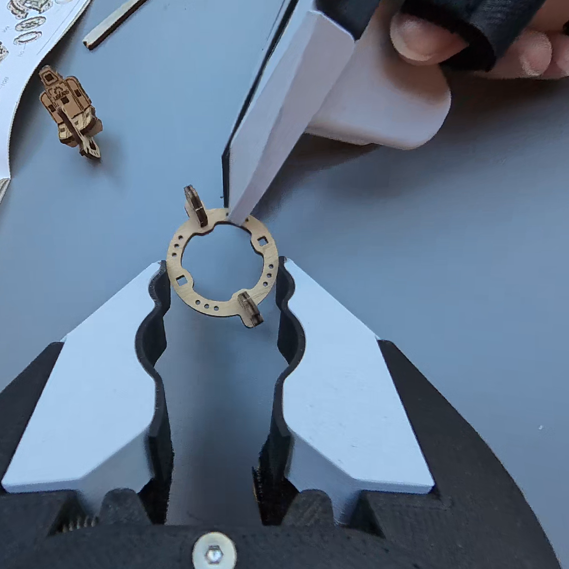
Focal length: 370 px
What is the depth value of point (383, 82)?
Somewhere near 122 millimeters.
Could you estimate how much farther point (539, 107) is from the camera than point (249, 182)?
Around 43 millimeters deeper.
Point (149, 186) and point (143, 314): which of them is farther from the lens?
I'd go with point (149, 186).
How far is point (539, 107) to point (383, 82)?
Roughly 83 millimeters in a straight line.
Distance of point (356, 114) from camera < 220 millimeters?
yep
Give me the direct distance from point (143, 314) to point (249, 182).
That's roughly 57 millimeters.
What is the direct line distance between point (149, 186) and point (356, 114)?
About 104 millimeters, straight-line.
